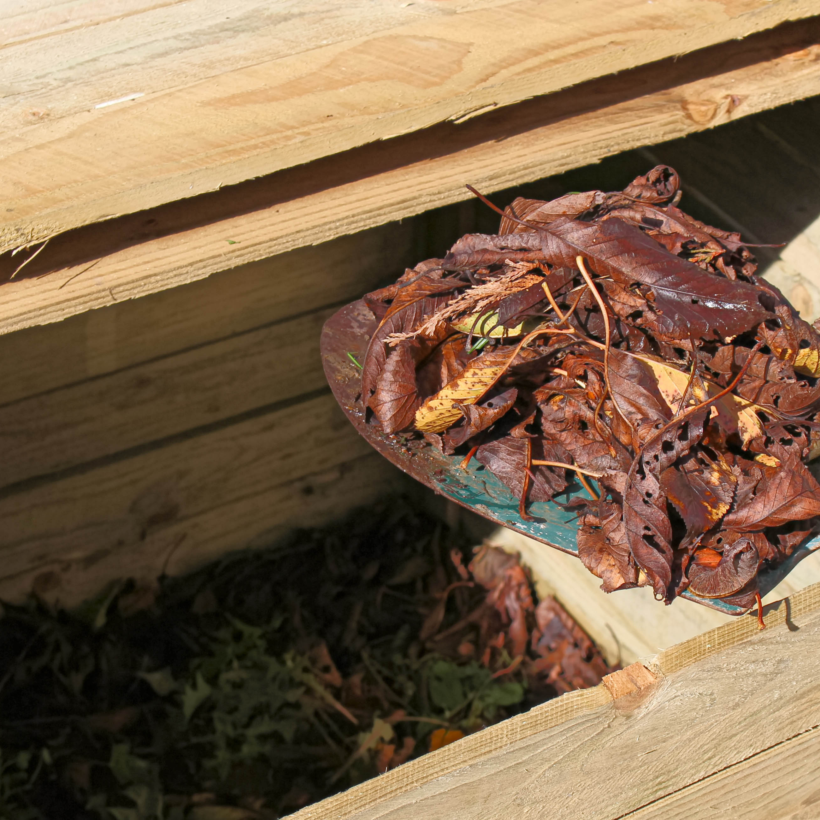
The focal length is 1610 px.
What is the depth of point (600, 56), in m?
0.860
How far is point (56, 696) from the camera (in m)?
1.243
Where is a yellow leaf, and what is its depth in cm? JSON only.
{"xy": [459, 394], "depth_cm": 82.9}
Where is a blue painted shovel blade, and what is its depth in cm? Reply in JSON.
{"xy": [471, 477], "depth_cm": 86.9}
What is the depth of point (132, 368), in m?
1.203
